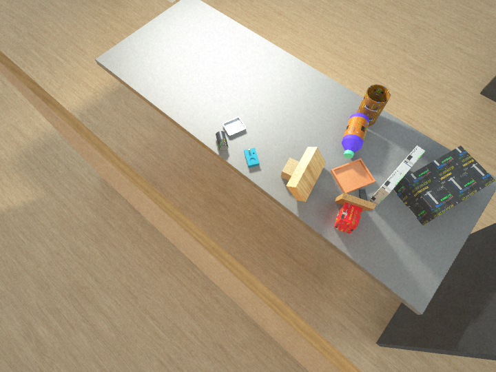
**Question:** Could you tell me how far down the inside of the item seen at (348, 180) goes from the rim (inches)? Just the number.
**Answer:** 0.4

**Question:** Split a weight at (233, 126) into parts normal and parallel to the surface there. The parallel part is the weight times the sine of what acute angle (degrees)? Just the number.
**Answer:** 0

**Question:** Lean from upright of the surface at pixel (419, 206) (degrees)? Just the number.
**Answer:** 0

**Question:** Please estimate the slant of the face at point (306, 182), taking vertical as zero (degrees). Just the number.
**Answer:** 35

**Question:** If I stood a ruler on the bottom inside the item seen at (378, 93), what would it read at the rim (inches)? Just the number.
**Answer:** 4.8

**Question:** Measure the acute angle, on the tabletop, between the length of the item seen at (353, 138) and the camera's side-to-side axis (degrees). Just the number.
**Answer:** 68

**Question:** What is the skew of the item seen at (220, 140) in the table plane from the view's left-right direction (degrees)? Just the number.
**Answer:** 76

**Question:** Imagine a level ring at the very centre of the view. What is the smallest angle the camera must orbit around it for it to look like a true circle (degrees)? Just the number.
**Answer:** 25

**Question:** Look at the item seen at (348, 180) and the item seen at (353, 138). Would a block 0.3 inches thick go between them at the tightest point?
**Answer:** yes

